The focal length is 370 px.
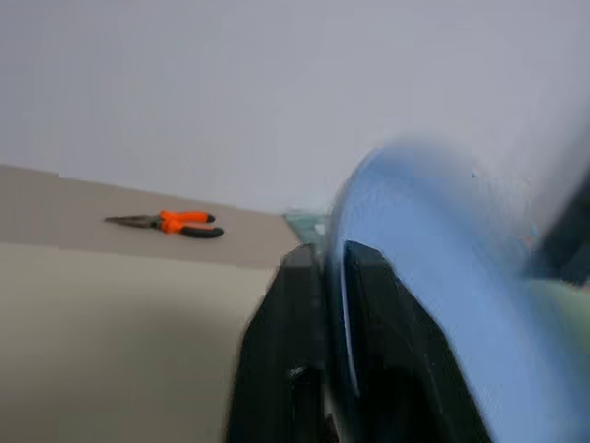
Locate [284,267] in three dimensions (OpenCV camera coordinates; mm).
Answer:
(-2, 9, 78)

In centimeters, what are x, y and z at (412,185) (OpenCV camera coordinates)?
(5.5, -1.7, 17.1)

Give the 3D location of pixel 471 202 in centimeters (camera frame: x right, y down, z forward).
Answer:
(9.5, -1.1, 19.6)

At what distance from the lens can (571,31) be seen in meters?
0.814

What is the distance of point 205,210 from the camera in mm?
606

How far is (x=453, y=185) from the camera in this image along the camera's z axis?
192 mm

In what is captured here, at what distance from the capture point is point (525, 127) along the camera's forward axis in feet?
2.872

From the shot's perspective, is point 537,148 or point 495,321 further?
point 537,148

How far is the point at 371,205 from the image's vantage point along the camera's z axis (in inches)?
5.82

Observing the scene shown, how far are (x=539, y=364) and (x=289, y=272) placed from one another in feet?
0.569

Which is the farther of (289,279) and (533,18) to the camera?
(533,18)

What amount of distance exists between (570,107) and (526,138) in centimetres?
13.7

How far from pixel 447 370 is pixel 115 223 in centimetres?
48.9

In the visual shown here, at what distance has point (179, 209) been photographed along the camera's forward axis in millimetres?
577

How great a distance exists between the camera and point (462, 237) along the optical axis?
0.188 metres

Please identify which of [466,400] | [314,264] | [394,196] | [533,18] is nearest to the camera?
[466,400]

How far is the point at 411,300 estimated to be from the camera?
0.234 feet

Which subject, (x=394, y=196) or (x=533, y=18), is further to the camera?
(x=533, y=18)

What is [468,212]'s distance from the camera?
0.195 m

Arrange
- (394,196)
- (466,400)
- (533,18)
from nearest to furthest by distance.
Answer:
(466,400), (394,196), (533,18)

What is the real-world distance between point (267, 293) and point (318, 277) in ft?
0.036

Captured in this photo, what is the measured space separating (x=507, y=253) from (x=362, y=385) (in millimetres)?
172

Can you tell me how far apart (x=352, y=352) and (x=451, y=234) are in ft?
0.437
